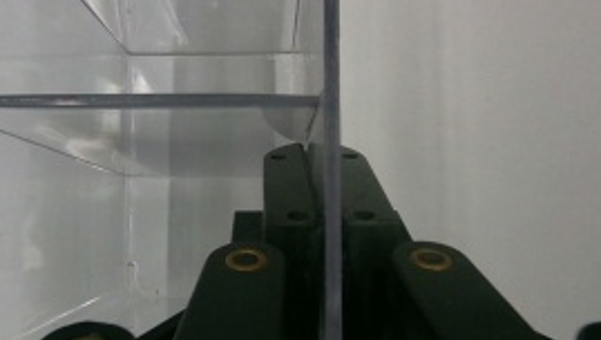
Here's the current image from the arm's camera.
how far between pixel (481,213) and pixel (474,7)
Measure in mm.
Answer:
81mm
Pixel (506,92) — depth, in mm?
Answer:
193mm
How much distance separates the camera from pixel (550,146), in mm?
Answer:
190mm
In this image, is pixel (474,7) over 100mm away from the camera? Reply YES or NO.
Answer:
YES
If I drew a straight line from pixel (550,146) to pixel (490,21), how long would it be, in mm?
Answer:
54mm
